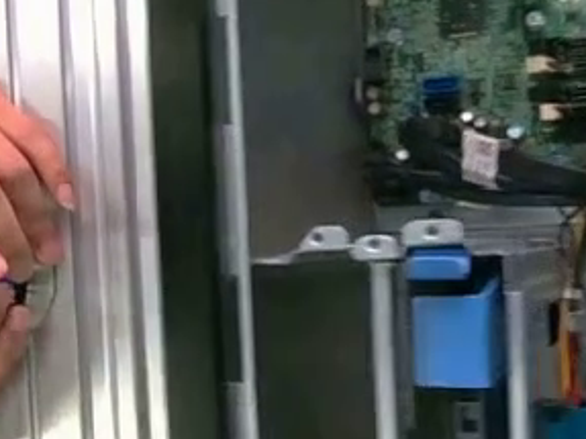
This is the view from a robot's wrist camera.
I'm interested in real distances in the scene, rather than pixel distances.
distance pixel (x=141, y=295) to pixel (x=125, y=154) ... 0.08 meters.
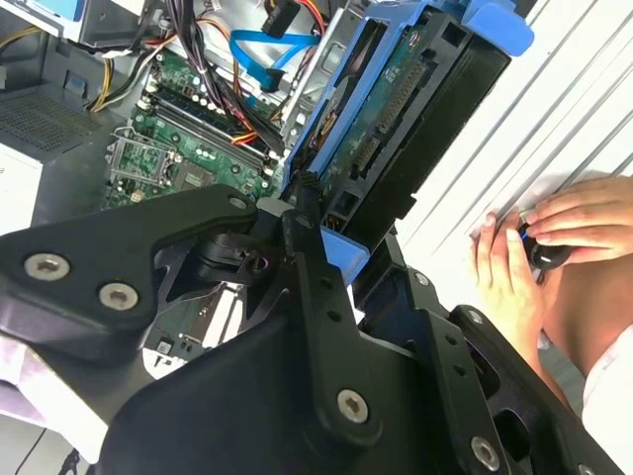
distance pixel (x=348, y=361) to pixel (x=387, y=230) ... 0.06 meters.
